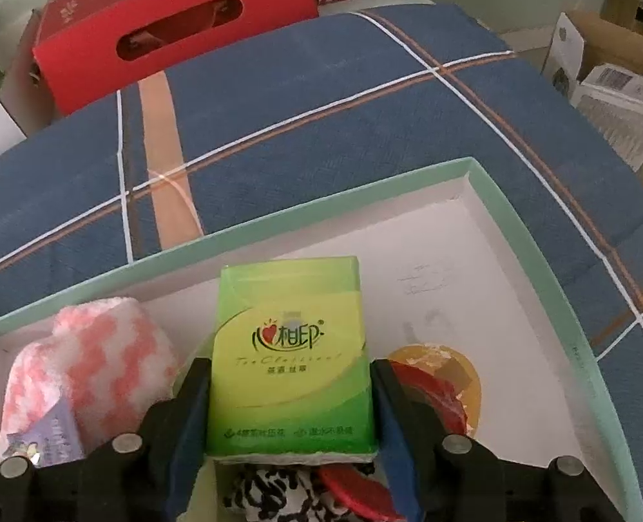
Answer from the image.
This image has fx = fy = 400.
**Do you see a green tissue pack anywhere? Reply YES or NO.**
YES.

